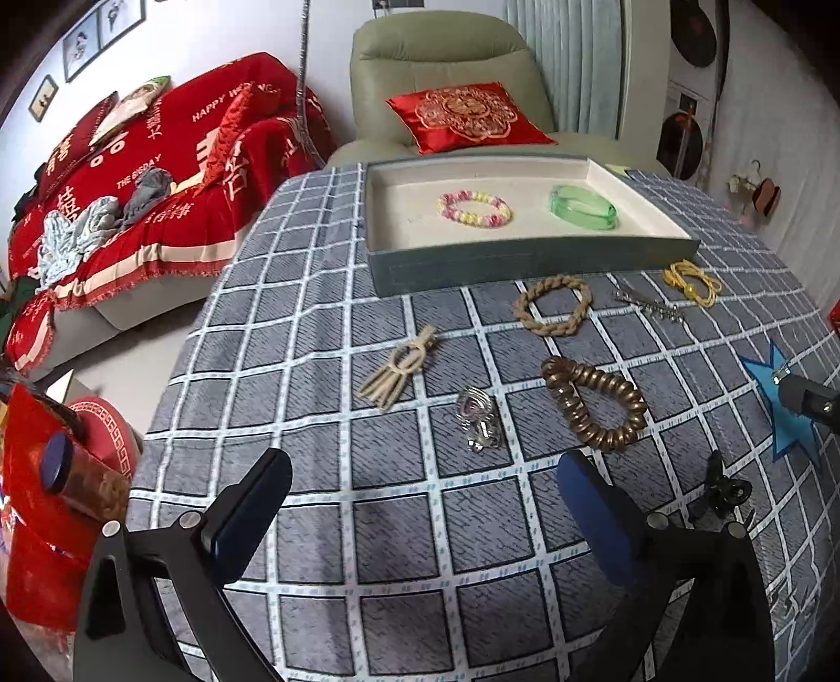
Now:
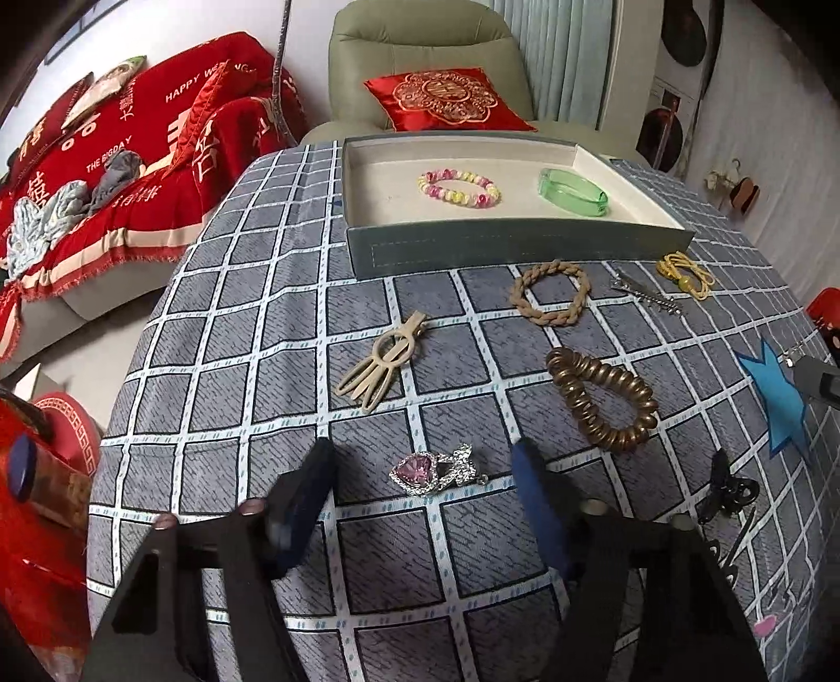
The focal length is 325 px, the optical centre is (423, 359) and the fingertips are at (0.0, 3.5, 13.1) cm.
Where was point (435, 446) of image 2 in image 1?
[439, 441]
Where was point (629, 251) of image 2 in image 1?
[634, 262]
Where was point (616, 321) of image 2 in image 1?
[615, 330]
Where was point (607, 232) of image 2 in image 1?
[610, 246]
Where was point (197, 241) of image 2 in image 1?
[233, 260]
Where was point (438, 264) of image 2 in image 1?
[450, 282]
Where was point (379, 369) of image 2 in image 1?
[394, 375]
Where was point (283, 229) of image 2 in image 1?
[312, 251]
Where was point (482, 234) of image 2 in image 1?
[491, 254]
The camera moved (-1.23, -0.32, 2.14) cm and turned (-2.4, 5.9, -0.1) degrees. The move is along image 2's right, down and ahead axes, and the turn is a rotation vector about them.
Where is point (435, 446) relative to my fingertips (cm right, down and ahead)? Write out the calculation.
In image 1: (439, 441)
Lens distortion: small
Without the rotation = (439, 441) rotated by (2.4, -5.9, 0.1) degrees = (405, 427)
Disparity in x = 405 - 435 = -30 px
Pixels from centre = 405 - 423 = -18 px
Depth = (focal length * move right - pixels from centre * move ahead) / disparity = (325 * (-1.23) - (-18) * 2.14) / (-30) = (-399.75 - (-38.52)) / (-30) = -361.23 / (-30) = 12.0 cm
Right of the camera = (x - centre x) * depth / focal length = (435 - 423) * 12.0 / 325 = 0.4 cm
Down from the camera = (y - centre y) * depth / focal length = (446 - 359) * 12.0 / 325 = 3.2 cm
From the fingertips = (right, down, depth) - fingertips = (0.4, 3.2, 12.0) - (0.0, 3.5, 13.1) = (0.4, -0.3, -1.1) cm
If I closed now, would that point be between the fingertips? yes
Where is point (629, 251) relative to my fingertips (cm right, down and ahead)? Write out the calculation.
In image 1: (634, 262)
Lens distortion: significant, but it mostly cancels in the depth
Without the rotation = (634, 262) rotated by (2.4, -5.9, 0.1) degrees = (592, 253)
Disparity in x = 592 - 629 = -37 px
Pixels from centre = 592 - 423 = 169 px
Depth = (focal length * move right - pixels from centre * move ahead) / disparity = (325 * (-1.23) - 169 * 2.14) / (-37) = (-399.75 - 361.66) / (-37) = -761.41 / (-37) = 20.6 cm
Right of the camera: about 16.0 cm
Down from the camera: about -8.4 cm
From the fingertips = (right, down, depth) - fingertips = (16.0, -8.4, 20.6) - (0.0, 3.5, 13.1) = (16.0, -11.9, 7.5) cm
If I closed now, would that point be between the fingertips? no
